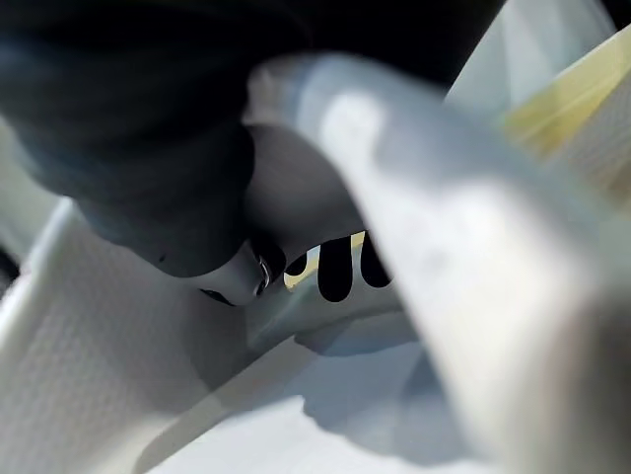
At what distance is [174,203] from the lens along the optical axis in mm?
66

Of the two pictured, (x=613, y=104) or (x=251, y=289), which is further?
(x=613, y=104)

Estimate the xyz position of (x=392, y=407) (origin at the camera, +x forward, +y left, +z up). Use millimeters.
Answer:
(86, -26, -43)

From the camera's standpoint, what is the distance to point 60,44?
4.1 cm

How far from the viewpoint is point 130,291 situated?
0.088 m

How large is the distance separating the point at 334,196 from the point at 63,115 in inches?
2.51

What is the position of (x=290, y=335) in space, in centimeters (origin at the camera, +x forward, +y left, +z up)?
(13.5, 0.4, -3.6)

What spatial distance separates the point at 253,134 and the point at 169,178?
0.023 m

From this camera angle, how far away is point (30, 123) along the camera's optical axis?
49 mm

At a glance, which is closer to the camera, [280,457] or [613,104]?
[280,457]

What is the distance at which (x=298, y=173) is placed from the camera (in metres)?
0.083

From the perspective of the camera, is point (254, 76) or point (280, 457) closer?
point (254, 76)

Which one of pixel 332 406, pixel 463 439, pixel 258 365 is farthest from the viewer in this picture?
pixel 258 365

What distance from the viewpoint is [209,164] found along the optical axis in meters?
0.063

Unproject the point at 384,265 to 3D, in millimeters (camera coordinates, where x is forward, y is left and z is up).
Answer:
(117, -32, -5)

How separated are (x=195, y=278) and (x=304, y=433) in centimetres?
5.4

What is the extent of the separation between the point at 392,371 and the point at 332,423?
25mm

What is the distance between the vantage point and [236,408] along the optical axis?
0.340 feet

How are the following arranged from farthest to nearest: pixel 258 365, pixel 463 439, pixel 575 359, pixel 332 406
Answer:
pixel 258 365 > pixel 332 406 > pixel 463 439 > pixel 575 359

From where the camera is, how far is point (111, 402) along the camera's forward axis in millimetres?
85

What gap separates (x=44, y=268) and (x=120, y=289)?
0.058 feet

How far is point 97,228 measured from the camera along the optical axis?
0.069m
